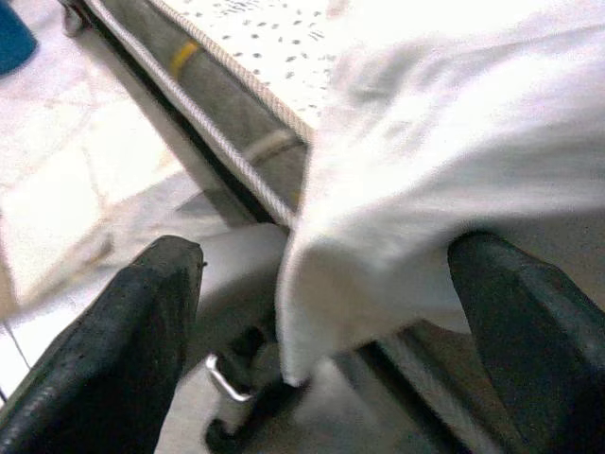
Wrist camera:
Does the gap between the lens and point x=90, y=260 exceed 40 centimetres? yes
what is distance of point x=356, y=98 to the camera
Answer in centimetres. Roughly 13.0 centimetres.
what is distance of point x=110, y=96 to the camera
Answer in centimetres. Looks like 104.0 centimetres.
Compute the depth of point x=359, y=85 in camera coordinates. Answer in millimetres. Maybe 128 millimetres.
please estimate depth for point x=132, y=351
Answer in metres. Depth: 0.062 metres.
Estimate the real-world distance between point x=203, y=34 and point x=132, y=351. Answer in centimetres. Just about 30.9 centimetres.
